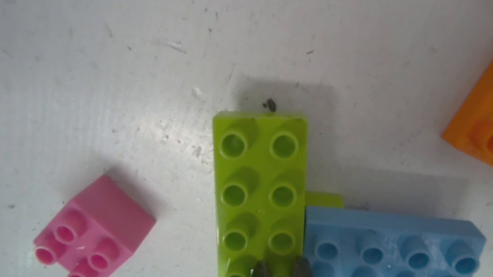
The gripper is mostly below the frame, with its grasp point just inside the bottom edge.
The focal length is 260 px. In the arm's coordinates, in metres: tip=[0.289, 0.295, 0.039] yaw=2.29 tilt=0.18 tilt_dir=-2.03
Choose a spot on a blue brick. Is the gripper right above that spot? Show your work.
Blue brick: at (395, 255)
Going straight down, the gripper lands at: (267, 269)
Error right in the picture: about 0.046 m
Error up in the picture: about 0.005 m
Picture right, in the arm's axes = (cos(yaw), sin(yaw)) = (cos(2.29), sin(2.29)) = (-0.659, 0.752)
Picture up, in the arm's axes = (-sin(yaw), cos(yaw)) = (-0.752, -0.659)
Move = error right * picture right + error up * picture up = 0.046 * (-0.659, 0.752) + 0.005 * (-0.752, -0.659) = (-0.034, 0.031) m
New position = tip + move = (0.289, 0.295) + (-0.034, 0.031) = (0.255, 0.326) m
Length of the move = sqrt((-0.034)^2 + 0.031^2) = 0.046 m
Lined up (within 0.02 m)? 0.046 >= 0.02, so no
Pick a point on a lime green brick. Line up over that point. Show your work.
Lime green brick: at (258, 194)
Going straight down, the gripper lands at: (267, 269)
Error right in the picture: about -0.003 m
Error up in the picture: about 0.029 m
Picture right, in the arm's axes = (cos(yaw), sin(yaw)) = (cos(2.29), sin(2.29)) = (-0.659, 0.752)
Picture up, in the arm's axes = (-sin(yaw), cos(yaw)) = (-0.752, -0.659)
Move = error right * picture right + error up * picture up = -0.003 * (-0.659, 0.752) + 0.029 * (-0.752, -0.659) = (-0.020, -0.021) m
New position = tip + move = (0.289, 0.295) + (-0.020, -0.021) = (0.269, 0.274) m
Length of the move = sqrt((-0.020)^2 + (-0.021)^2) = 0.029 m
Lined up already (within 0.02 m)? 0.029 >= 0.02, so no
